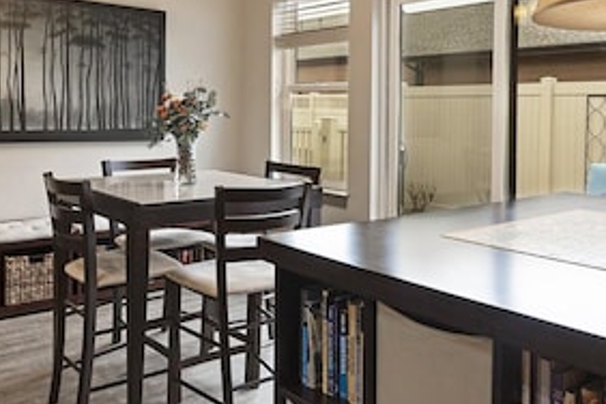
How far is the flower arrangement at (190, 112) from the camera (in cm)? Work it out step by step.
Edge pixels: (155, 114), (229, 115)
True size ≈ 35.3 cm
Size in the image = √((229 − 155)² + (115 − 114)²) = 74 px
Focal length ≈ 640 px
Depth = focal length × true size ÷ size in the image = 640 × 35.3 ÷ 74 = 305.3 cm
